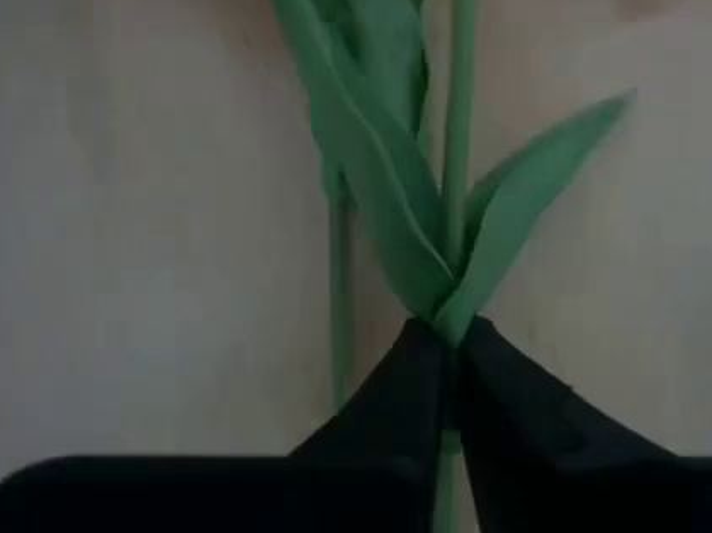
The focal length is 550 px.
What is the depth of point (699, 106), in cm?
14.6
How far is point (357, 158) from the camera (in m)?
0.129
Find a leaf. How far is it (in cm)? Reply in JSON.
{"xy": [522, 185], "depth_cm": 13.9}
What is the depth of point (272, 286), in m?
0.141
